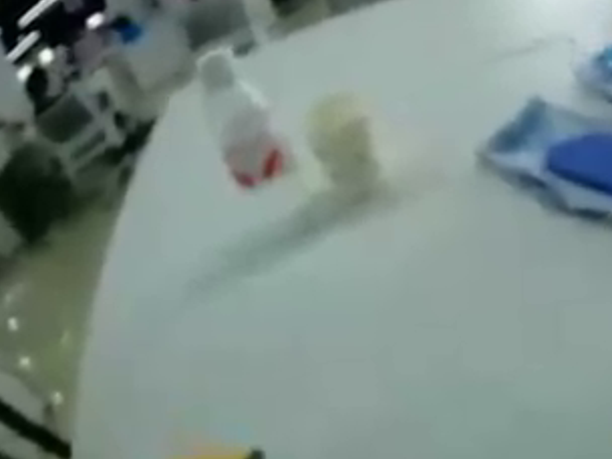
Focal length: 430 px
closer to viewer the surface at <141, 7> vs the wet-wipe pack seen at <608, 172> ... wet-wipe pack seen at <608, 172>
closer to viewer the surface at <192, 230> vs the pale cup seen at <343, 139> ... pale cup seen at <343, 139>
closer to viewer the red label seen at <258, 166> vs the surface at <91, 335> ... red label seen at <258, 166>
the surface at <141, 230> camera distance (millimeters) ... 543
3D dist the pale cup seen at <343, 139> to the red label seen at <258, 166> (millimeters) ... 72
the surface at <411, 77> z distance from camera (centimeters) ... 55.3
